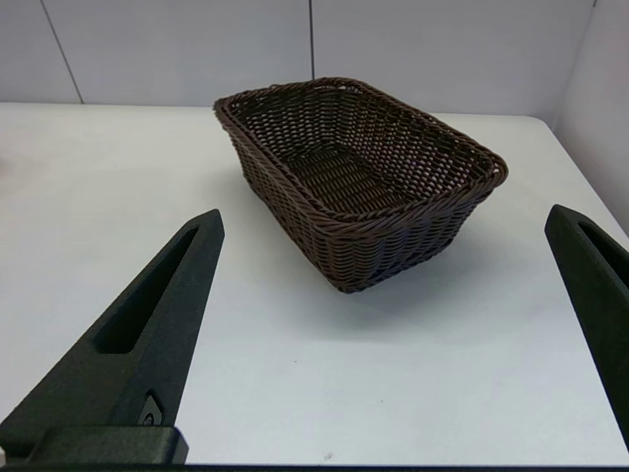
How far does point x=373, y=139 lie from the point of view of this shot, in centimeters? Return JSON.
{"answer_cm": 50.9}

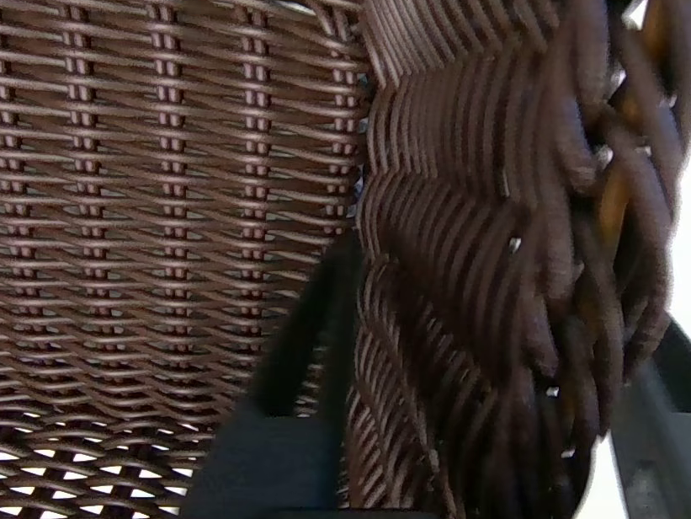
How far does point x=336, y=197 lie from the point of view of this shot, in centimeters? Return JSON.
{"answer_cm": 16.3}

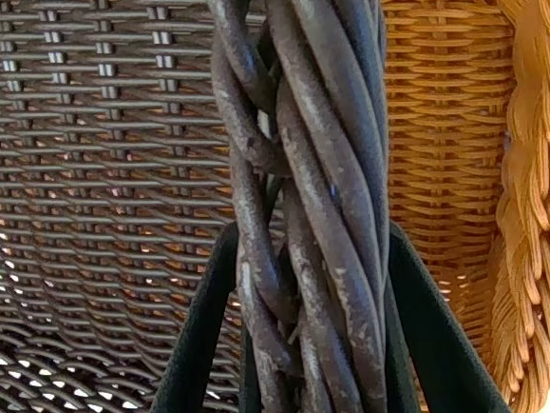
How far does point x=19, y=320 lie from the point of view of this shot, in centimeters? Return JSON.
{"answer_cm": 25.5}

